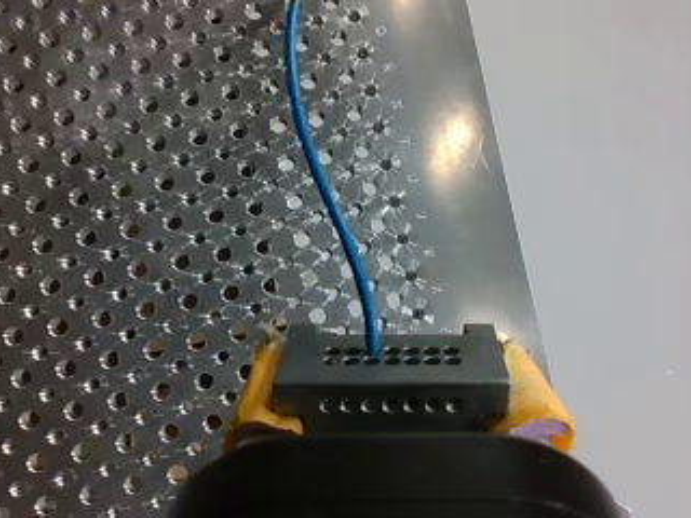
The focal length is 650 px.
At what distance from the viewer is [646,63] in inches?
14.43

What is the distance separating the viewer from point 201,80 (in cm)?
33.5

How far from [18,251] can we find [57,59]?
0.096m

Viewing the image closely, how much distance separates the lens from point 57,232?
0.320 m

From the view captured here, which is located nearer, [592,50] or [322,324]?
[322,324]

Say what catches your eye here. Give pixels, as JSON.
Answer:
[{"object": "blue cable", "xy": [324, 195]}, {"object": "black connector", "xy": [391, 376]}]

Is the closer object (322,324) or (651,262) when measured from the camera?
(322,324)

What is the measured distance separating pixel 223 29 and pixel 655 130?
0.794 feet

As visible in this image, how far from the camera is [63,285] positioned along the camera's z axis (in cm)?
31.7

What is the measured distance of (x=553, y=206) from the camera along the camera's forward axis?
34.9 centimetres

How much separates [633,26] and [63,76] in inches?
12.12

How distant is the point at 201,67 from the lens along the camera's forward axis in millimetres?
335

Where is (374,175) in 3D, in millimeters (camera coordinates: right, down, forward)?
(15, -43, 336)

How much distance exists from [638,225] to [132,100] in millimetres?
275

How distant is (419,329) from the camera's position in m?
0.330

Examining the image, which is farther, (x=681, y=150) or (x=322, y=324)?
(x=681, y=150)

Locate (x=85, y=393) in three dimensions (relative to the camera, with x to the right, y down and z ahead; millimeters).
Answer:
(-122, 64, 313)

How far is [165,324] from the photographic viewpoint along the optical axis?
0.319 metres
